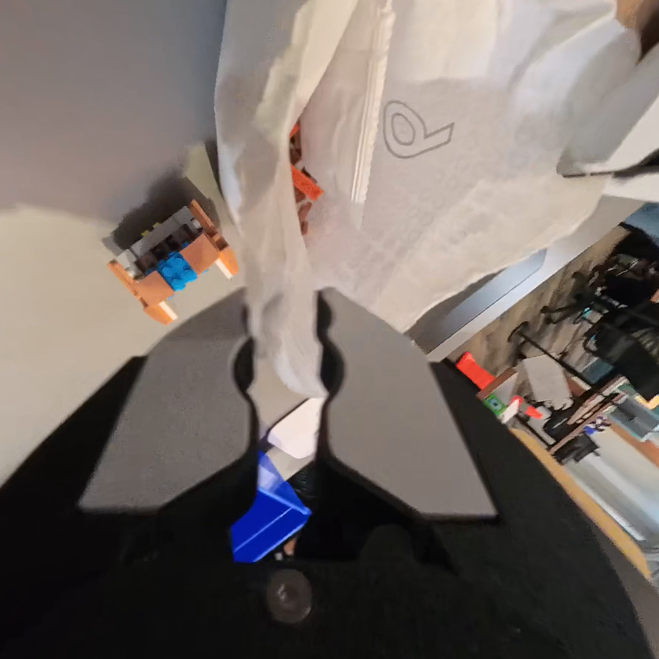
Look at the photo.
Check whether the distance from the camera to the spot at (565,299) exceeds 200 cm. Yes.
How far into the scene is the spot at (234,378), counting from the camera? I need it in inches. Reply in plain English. The spot at (234,378) lies at roughly 3.5 in from the camera.
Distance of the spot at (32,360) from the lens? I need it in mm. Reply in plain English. In this image, the depth of the spot at (32,360) is roughly 252 mm.
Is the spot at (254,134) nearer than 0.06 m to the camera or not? No.
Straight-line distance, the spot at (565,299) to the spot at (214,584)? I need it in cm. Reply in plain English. Measured point to point, the spot at (565,299) and the spot at (214,584) are 469.2 cm apart.
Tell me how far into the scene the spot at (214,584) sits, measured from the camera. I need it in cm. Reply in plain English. Along the camera's viewing axis, the spot at (214,584) is 5.1 cm out.
